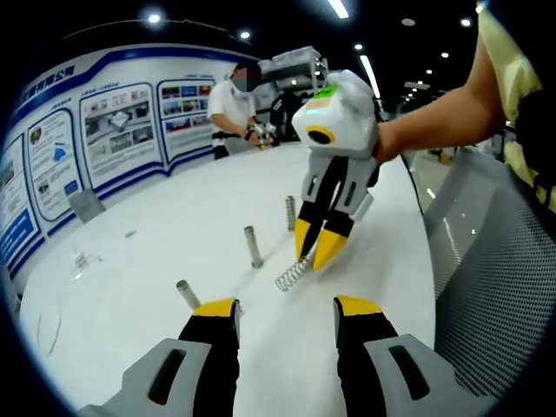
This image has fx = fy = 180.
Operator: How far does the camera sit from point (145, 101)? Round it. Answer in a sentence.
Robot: It's roughly 55 in from the lens.
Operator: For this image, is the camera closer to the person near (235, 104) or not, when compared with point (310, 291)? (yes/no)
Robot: No.
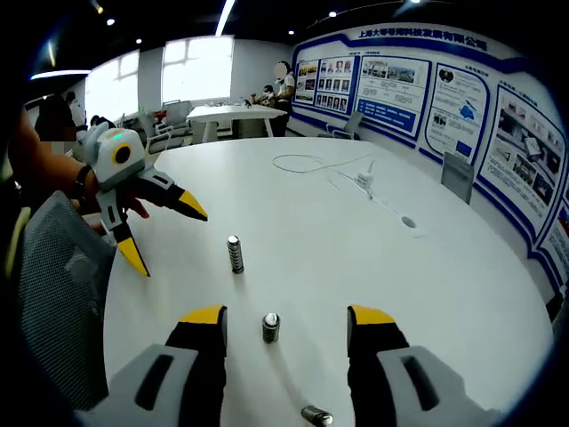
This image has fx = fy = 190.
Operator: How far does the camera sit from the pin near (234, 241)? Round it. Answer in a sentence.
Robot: It's roughly 8 in from the lens.
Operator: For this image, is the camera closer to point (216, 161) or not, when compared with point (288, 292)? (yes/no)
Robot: No.
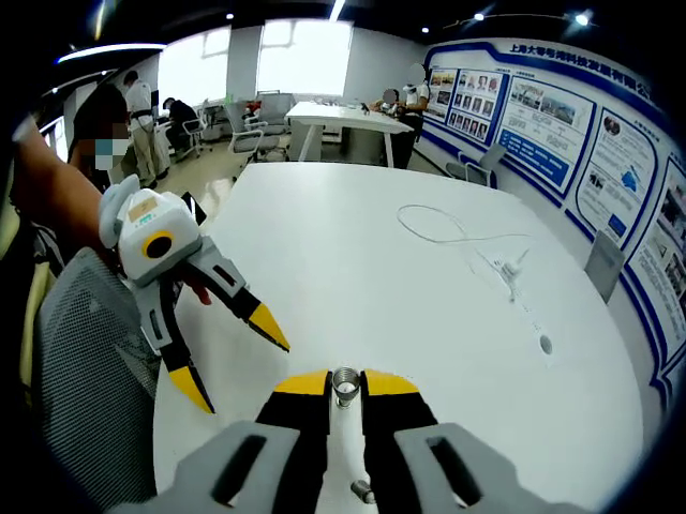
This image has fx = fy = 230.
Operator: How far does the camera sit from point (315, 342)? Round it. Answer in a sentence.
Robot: It's roughly 10 in from the lens.
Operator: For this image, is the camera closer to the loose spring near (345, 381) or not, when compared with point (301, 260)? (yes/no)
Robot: Yes.
